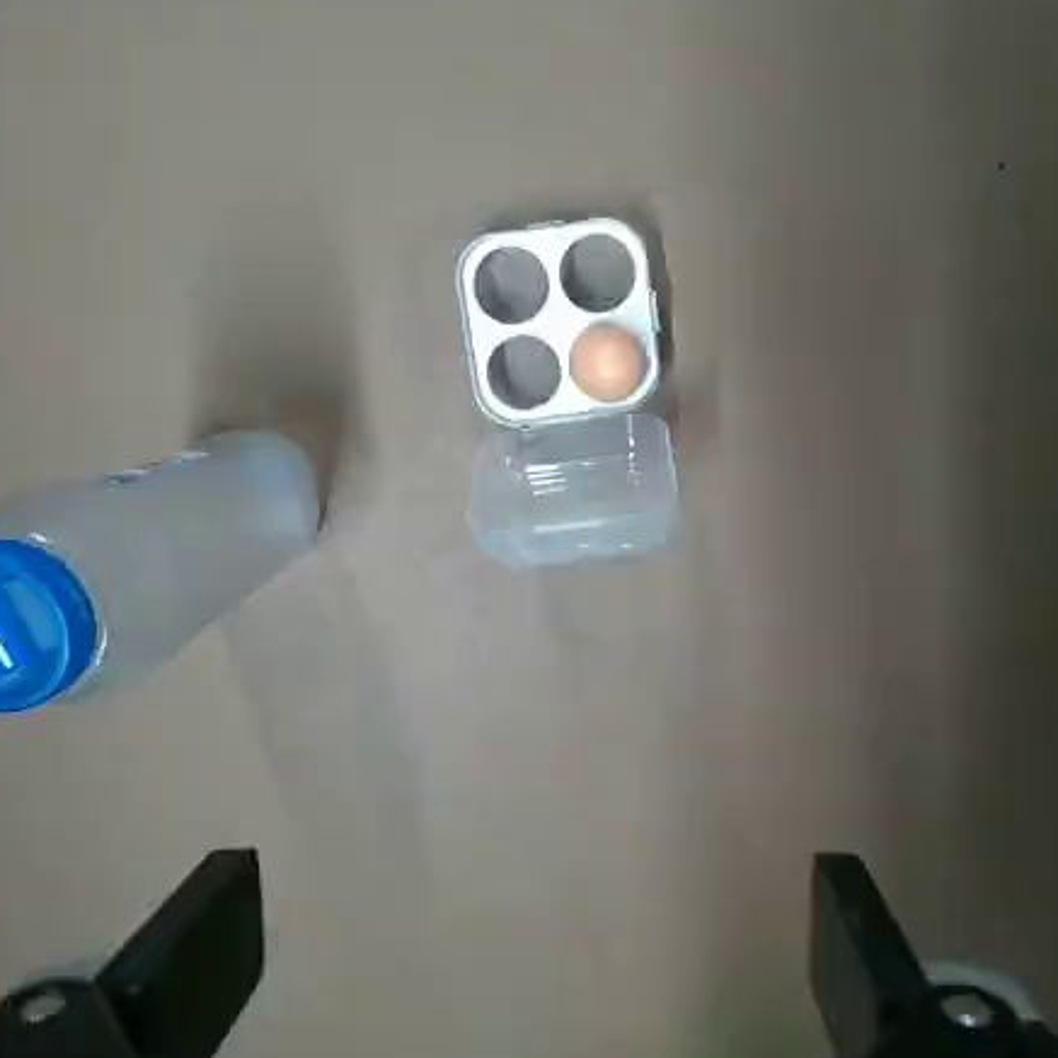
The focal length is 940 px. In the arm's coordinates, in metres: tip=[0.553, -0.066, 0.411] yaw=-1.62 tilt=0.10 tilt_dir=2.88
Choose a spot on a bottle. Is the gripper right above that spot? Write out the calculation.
Bottle: pixel (81, 584)
Where the gripper would land: (597, 537)
Gap right in the picture ≈ -0.182 m
Gap up in the picture ≈ 0.003 m
Picture right, in the arm's axes = (cos(yaw), sin(yaw)) = (cos(-1.62), sin(-1.62)) = (-0.049, -0.999)
Picture up, in the arm's axes = (-sin(yaw), cos(yaw)) = (0.999, -0.049)
Move = gap right × picture right + gap up × picture up = -0.182 × (-0.049, -0.999) + 0.003 × (0.999, -0.049) = (0.012, 0.182) m
Target = tip + move = (0.553, -0.066) + (0.012, 0.182) = (0.565, 0.116) m
Length of the move = √(0.012² + 0.182²) = 0.182 m
Lined up (within 0.02 m)? 0.182 ≥ 0.02, so no
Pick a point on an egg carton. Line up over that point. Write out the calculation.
Egg carton: pixel (536, 284)
Where the gripper would land: (597, 537)
Gap right in the picture ≈ -0.036 m
Gap up in the picture ≈ 0.118 m
Picture right, in the arm's axes = (cos(yaw), sin(yaw)) = (cos(-1.62), sin(-1.62)) = (-0.049, -0.999)
Picture up, in the arm's axes = (-sin(yaw), cos(yaw)) = (0.999, -0.049)
Move = gap right × picture right + gap up × picture up = -0.036 × (-0.049, -0.999) + 0.118 × (0.999, -0.049) = (0.120, 0.030) m
Target = tip + move = (0.553, -0.066) + (0.120, 0.030) = (0.673, -0.036) m
Length of the move = √(0.120² + 0.030²) = 0.124 m
Already lined up (within 0.02 m)? 0.124 ≥ 0.02, so no
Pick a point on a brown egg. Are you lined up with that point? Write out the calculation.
Brown egg: pixel (606, 366)
Where the gripper would land: (597, 537)
Gap right in the picture ≈ 0.003 m
Gap up in the picture ≈ 0.074 m
Picture right, in the arm's axes = (cos(yaw), sin(yaw)) = (cos(-1.62), sin(-1.62)) = (-0.049, -0.999)
Picture up, in the arm's axes = (-sin(yaw), cos(yaw)) = (0.999, -0.049)
Move = gap right × picture right + gap up × picture up = 0.003 × (-0.049, -0.999) + 0.074 × (0.999, -0.049) = (0.074, -0.007) m
Target = tip + move = (0.553, -0.066) + (0.074, -0.007) = (0.627, -0.073) m
Length of the move = √(0.074² + (-0.007)²) = 0.074 m
Lined up (within 0.02 m)? 0.074 ≥ 0.02, so no
